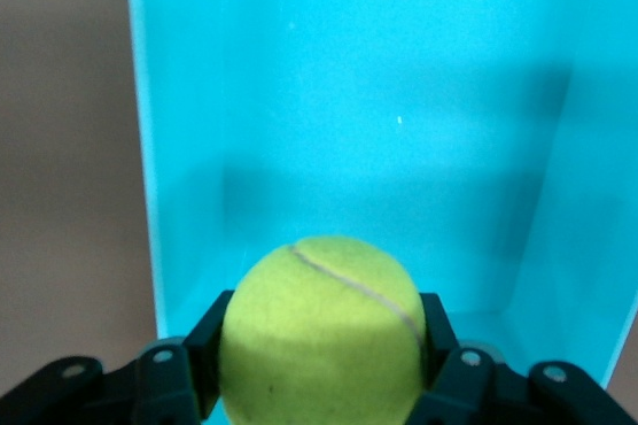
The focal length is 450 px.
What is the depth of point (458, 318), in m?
0.350
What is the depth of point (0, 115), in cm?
26.2
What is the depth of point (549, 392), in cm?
9.8
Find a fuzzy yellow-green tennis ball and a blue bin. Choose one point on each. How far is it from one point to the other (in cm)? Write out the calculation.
Fuzzy yellow-green tennis ball: pixel (325, 330), depth ~ 12.0 cm
Blue bin: pixel (459, 71), depth ~ 28.3 cm
Gap across the image ~ 12.3 cm
Depth gap = 28.3 - 12.0 = 16.3 cm
Distance = sqrt(gap across the image**2 + depth gap**2) = sqrt(12.3**2 + 16.3**2) = 20.4 cm
